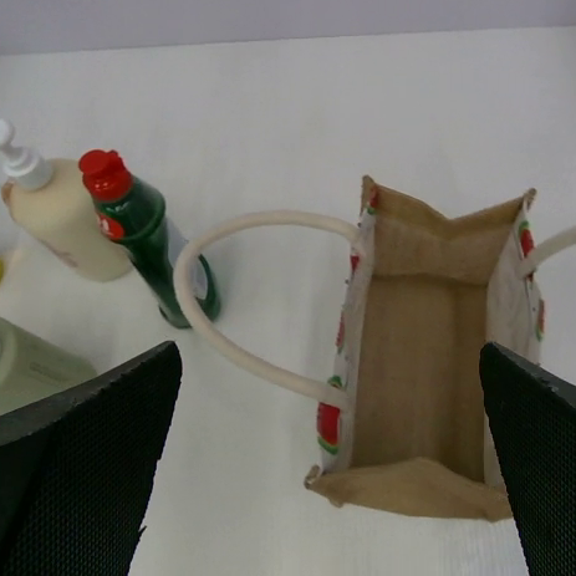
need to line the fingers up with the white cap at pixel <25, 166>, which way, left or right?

Left.

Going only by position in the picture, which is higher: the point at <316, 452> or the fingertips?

The fingertips.

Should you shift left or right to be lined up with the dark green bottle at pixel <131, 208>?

Left.

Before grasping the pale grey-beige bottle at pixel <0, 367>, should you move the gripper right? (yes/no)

No.

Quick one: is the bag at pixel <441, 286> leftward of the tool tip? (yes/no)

No.

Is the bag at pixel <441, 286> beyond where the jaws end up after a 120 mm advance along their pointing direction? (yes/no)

Yes.

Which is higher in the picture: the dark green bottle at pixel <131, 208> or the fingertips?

The dark green bottle at pixel <131, 208>.

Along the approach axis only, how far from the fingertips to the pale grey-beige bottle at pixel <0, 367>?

Around 3.8 in.

